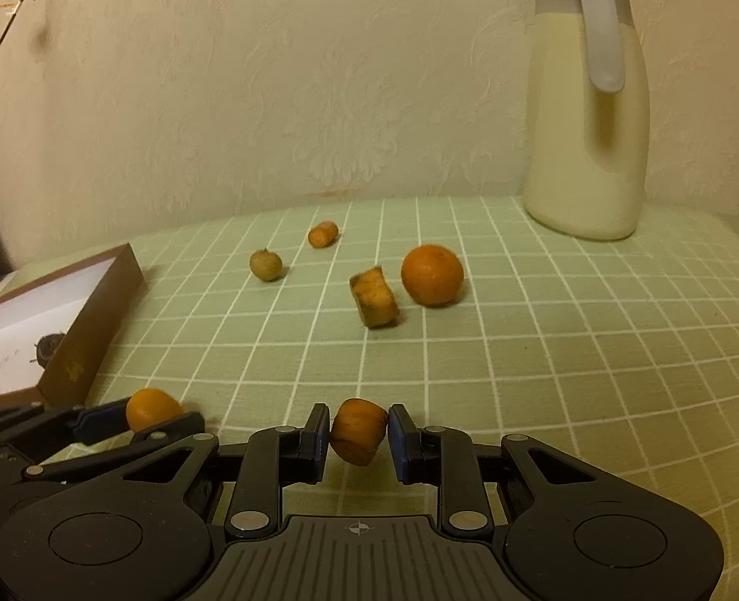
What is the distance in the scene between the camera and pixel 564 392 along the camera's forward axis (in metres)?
0.18

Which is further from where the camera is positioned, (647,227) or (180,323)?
(647,227)

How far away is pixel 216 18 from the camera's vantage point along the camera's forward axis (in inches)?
12.68

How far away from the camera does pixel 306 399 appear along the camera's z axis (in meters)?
0.20

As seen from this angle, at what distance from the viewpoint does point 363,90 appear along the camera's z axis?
1.238 ft

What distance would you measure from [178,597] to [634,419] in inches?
8.28

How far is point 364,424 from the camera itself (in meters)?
0.12

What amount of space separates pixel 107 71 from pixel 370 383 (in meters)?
0.54

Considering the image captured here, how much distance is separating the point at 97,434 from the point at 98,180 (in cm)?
48.2

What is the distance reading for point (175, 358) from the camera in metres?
0.24

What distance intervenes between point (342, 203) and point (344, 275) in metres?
0.16

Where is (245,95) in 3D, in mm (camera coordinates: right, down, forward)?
(-147, -249, 385)

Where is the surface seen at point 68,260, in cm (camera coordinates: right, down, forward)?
(-47.2, -7.2, 44.6)

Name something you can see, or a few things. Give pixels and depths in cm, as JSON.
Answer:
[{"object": "brown box", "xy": [93, 318], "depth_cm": 24.4}, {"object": "green-brown round fruit", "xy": [265, 265], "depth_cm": 29.6}, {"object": "cream thermos jug", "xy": [586, 128], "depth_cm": 25.3}, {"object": "brownish carrot chunk", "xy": [374, 297], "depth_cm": 22.6}]

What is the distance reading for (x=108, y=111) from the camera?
38.4 cm

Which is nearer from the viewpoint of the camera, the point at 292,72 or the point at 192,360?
the point at 192,360

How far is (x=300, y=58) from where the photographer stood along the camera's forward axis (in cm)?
35.7
